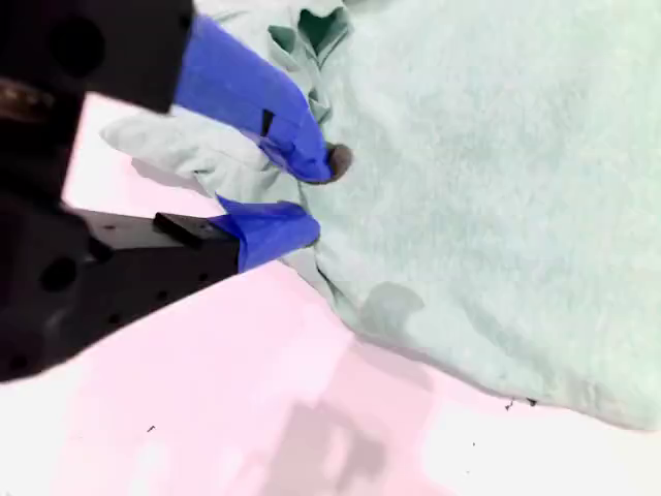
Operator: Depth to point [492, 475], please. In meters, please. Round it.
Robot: It's 0.11m away.
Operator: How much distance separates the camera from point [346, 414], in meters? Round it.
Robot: Estimated at 0.14m.
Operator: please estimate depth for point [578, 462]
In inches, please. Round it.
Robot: 4in, roughly.
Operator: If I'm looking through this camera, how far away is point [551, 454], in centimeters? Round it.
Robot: About 11cm from the camera.
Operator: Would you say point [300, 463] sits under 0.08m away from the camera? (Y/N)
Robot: N
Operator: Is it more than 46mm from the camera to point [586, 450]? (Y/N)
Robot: Y
